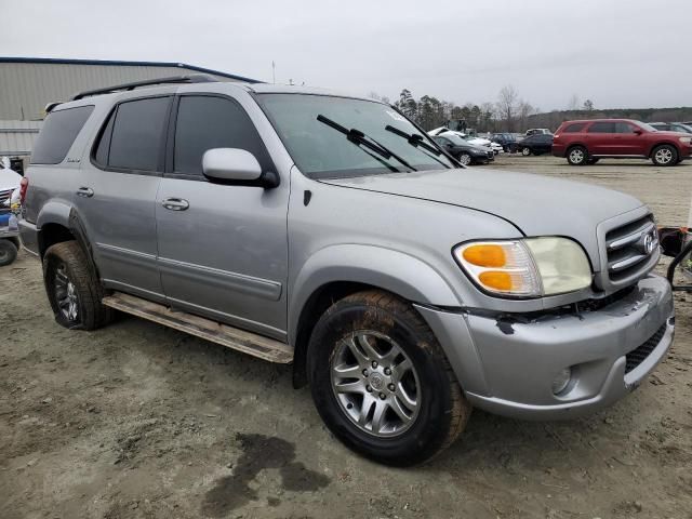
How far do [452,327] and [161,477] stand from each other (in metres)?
1.53

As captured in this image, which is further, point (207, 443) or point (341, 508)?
point (207, 443)

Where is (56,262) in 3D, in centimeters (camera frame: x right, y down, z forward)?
(-240, 2, 456)

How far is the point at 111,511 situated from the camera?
92.3 inches

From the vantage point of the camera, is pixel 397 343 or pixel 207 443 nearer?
pixel 397 343

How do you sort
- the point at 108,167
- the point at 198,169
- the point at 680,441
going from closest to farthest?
1. the point at 680,441
2. the point at 198,169
3. the point at 108,167

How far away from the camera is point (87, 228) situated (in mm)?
4094

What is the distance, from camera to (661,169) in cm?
1795

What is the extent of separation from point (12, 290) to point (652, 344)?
6.30 m

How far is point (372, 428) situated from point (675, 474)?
1387mm

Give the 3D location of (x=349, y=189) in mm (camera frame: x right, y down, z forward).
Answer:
(18, -336, 2654)

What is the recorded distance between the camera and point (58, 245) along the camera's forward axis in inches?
177

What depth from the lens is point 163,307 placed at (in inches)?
148

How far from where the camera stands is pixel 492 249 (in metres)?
2.19

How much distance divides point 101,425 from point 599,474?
258 cm

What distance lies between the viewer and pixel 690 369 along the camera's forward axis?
3537mm

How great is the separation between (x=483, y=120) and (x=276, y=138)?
269 ft

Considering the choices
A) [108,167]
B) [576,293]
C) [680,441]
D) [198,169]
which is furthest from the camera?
[108,167]

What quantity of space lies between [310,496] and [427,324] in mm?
918

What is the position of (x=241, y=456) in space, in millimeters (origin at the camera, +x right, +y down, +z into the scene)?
(-517, 978, 2729)

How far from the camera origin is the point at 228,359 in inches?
154

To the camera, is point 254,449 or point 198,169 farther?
point 198,169

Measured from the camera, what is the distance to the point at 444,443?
2.39 meters
